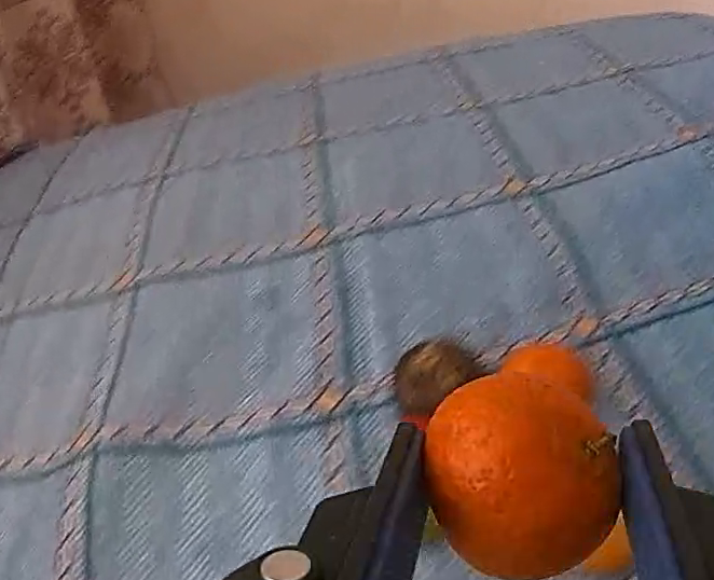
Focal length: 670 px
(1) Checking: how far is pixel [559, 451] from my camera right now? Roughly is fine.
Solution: 10 centimetres
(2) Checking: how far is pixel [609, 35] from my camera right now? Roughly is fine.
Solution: 55 centimetres
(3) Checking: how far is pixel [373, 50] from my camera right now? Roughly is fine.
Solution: 122 centimetres
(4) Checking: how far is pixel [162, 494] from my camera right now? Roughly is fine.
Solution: 28 centimetres
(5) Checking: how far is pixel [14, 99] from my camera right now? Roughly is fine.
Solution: 68 centimetres
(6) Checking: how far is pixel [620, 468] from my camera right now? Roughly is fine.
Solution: 10 centimetres
